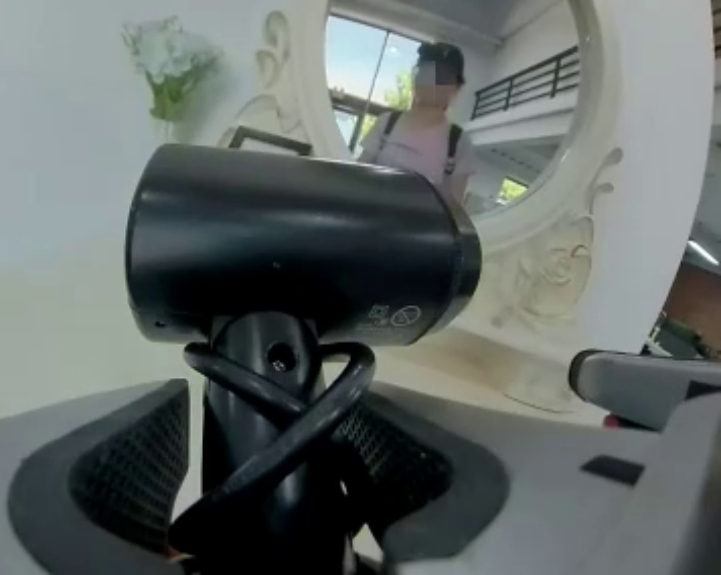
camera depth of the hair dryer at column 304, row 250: 10 cm
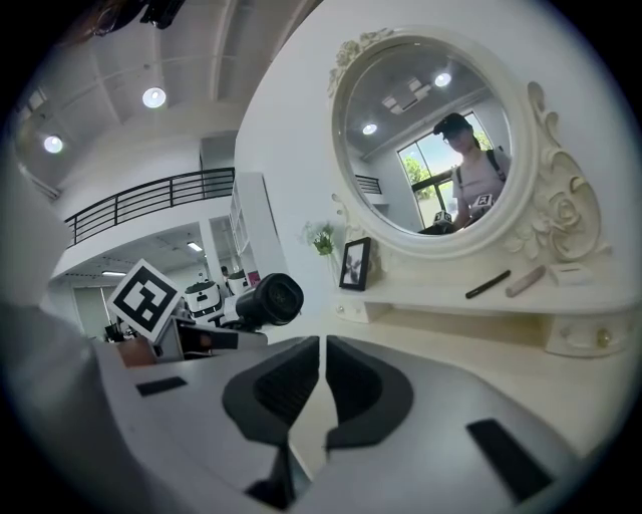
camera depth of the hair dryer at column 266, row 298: 17 cm
